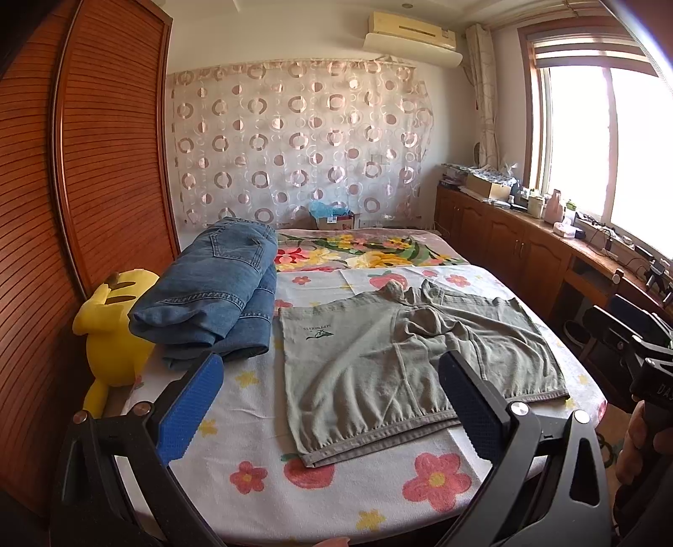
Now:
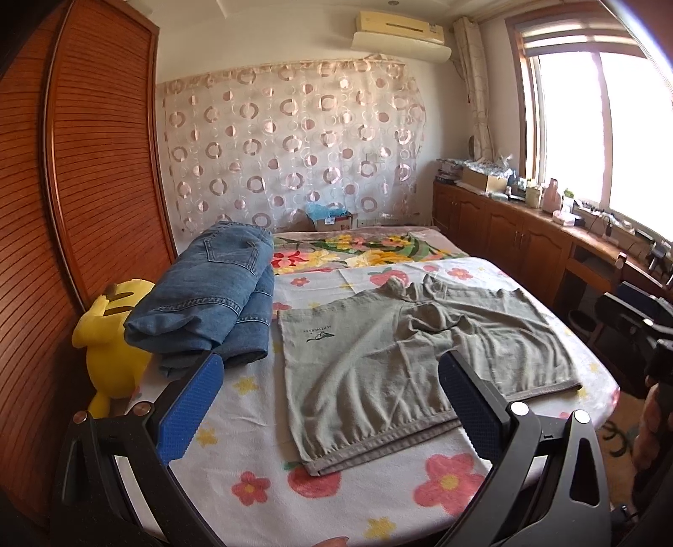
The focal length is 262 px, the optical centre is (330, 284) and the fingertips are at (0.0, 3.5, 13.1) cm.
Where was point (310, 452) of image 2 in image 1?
[306, 445]
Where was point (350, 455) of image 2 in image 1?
[344, 449]
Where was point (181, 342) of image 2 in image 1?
[185, 334]
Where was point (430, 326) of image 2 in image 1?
[426, 330]
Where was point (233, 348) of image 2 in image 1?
[236, 342]
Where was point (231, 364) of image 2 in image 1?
[234, 357]
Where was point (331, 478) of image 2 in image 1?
[325, 470]
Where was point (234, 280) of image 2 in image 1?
[239, 276]
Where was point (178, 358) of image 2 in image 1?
[182, 350]
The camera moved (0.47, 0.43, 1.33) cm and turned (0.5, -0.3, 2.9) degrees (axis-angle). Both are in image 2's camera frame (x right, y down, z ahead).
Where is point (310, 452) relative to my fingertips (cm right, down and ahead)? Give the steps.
Match in image 1: (306, 445)
Lens distortion: too large to triangulate
Depth ≈ 20.5 cm
Right of the camera ≈ -1.9 cm
Down from the camera ≈ 15.5 cm
Offset = (right, down, depth) - fingertips = (-1.9, 15.5, 20.5) - (0.0, 3.5, 13.1) = (-1.9, 12.0, 7.4) cm
Between the fingers? no
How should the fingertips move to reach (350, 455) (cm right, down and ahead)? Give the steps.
Match in image 1: (344, 449)
Lens distortion: too large to triangulate
Depth ≈ 19.8 cm
Right of the camera ≈ 1.8 cm
Down from the camera ≈ 15.4 cm
Offset = (right, down, depth) - fingertips = (1.8, 15.4, 19.8) - (0.0, 3.5, 13.1) = (1.8, 11.9, 6.7) cm
Between the fingers? no
